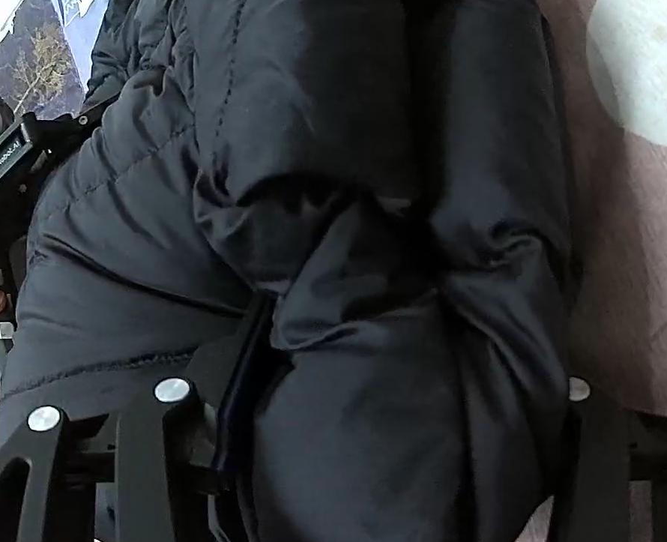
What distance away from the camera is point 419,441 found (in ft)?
0.227

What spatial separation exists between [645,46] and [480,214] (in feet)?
0.251

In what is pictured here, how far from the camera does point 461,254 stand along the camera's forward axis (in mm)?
85

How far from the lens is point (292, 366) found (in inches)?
3.47

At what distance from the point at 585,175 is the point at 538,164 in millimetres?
29

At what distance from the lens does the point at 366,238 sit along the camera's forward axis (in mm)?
83

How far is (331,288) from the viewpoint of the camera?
0.082 meters

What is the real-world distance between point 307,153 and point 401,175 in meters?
0.019

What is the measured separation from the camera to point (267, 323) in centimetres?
9.8

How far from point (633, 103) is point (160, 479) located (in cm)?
13.0

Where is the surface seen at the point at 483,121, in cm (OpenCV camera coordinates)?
(3.1, -3.0, 8.6)

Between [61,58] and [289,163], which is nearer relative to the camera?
[289,163]

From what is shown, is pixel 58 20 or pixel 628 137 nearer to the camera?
pixel 628 137

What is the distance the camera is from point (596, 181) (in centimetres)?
9.9

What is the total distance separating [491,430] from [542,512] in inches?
1.41

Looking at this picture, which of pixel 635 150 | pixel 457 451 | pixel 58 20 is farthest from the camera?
pixel 58 20

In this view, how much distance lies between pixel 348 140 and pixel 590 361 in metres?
0.071

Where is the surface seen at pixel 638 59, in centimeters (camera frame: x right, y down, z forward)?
(8.3, -5.4, 9.5)

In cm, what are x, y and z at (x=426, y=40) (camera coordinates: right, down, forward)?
(2.2, -5.4, 9.7)

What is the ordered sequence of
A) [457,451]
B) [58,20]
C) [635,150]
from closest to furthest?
1. [457,451]
2. [635,150]
3. [58,20]

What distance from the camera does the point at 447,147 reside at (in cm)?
8.9

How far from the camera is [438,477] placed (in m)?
0.066

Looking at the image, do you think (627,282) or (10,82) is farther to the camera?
(10,82)
